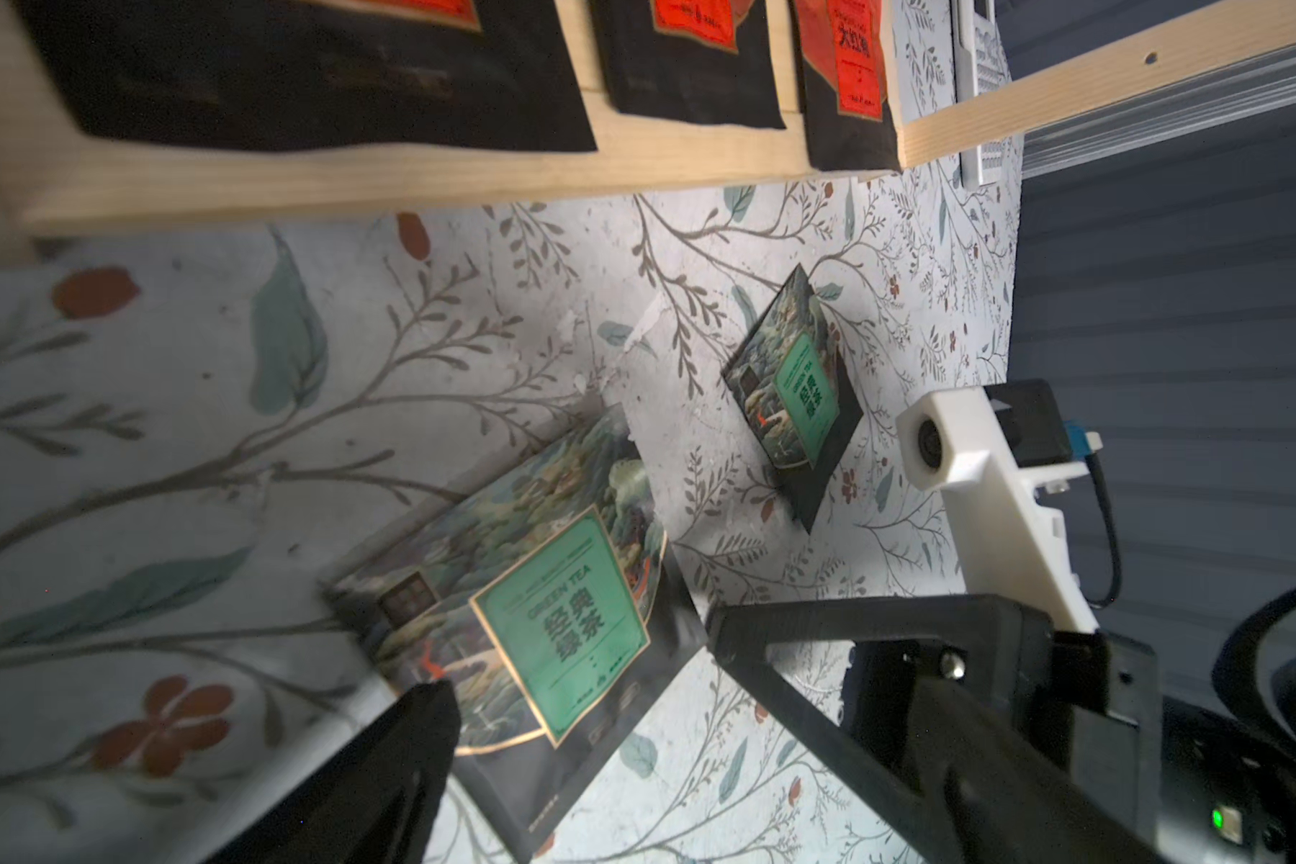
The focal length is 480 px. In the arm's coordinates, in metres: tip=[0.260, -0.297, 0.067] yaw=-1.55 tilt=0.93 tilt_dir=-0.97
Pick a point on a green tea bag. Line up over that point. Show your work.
Green tea bag: at (510, 597)
Going straight down, the gripper lands at: (545, 637)
Offset right in the image ≈ -0.010 m
Offset up in the image ≈ 0.012 m
Image right, in the arm's axes = (cos(yaw), sin(yaw)) = (cos(-1.55), sin(-1.55)) = (0.021, -1.000)
Image up, in the arm's axes = (-sin(yaw), cos(yaw)) = (1.000, 0.021)
Move = offset right * image right + offset up * image up = -0.010 * (0.021, -1.000) + 0.012 * (1.000, 0.021) = (0.012, 0.010) m
Goal = tip + move = (0.260, -0.297) + (0.012, 0.010) = (0.272, -0.287) m
Length of the move = sqrt(0.012^2 + 0.010^2) = 0.016 m
Lined up before moving (within 0.02 m)? 0.016 < 0.02, so yes
